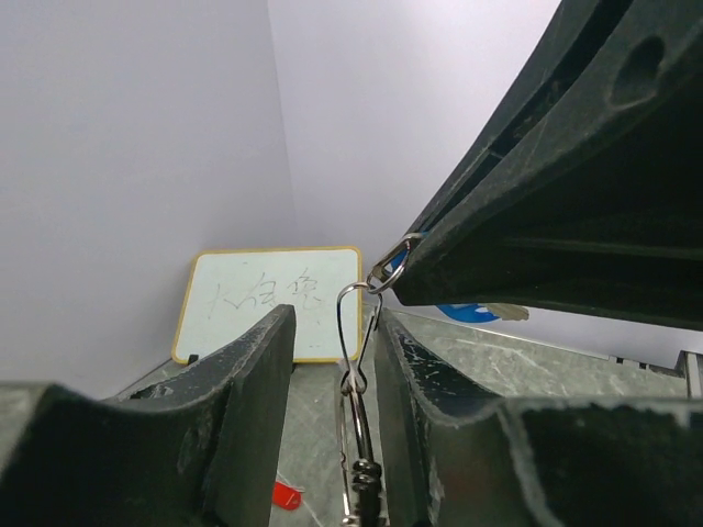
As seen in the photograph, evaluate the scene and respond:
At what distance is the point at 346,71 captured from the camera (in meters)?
0.743

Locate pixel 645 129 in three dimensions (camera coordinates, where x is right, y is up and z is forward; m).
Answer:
(0.047, 0.022, 0.068)

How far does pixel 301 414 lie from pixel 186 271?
0.335 metres

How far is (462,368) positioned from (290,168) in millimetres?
526

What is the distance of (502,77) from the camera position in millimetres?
615

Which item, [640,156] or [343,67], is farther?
[343,67]

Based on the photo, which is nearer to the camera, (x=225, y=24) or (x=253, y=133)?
(x=225, y=24)

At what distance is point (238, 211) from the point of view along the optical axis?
2.675 feet

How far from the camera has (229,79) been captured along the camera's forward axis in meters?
0.738

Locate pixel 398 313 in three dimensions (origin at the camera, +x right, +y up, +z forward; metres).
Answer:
(0.089, -0.088, 0.808)

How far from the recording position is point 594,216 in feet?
0.283

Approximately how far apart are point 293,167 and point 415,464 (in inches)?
33.99

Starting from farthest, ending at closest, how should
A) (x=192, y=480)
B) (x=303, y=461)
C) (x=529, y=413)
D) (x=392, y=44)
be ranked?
(x=392, y=44) → (x=303, y=461) → (x=192, y=480) → (x=529, y=413)

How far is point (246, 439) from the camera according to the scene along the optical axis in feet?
0.285

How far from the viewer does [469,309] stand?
0.487ft

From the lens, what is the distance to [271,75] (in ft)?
2.665

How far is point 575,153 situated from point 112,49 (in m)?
0.683

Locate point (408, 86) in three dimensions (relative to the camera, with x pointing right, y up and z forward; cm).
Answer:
(9.3, 29.2, 69.4)

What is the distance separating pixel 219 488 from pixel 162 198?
68.7 cm

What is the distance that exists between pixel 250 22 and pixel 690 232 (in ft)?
2.715

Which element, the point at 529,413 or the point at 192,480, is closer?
the point at 529,413

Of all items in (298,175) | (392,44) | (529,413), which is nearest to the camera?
(529,413)

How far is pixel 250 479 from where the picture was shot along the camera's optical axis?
0.296ft
